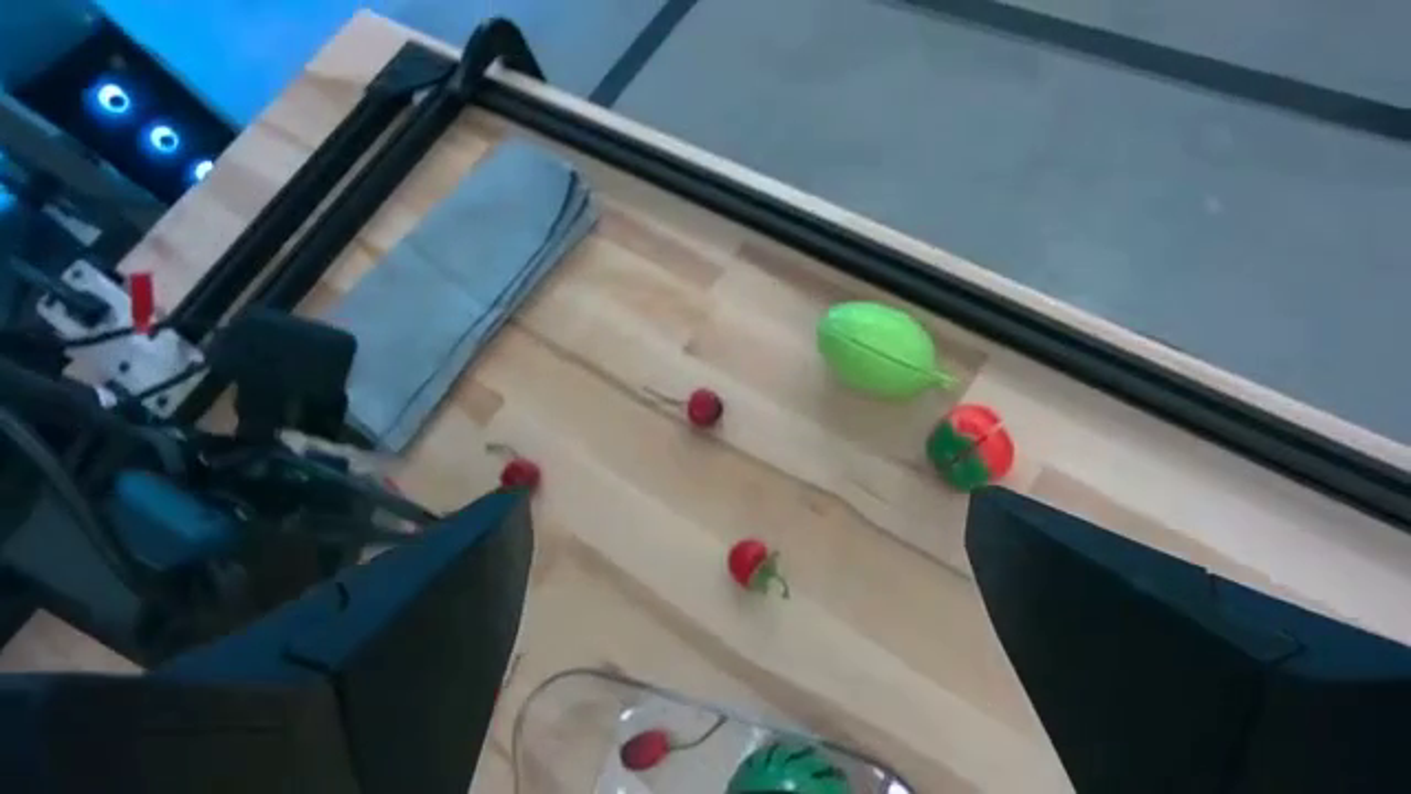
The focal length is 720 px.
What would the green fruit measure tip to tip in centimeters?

7.9 cm

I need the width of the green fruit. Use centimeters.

4.8 cm

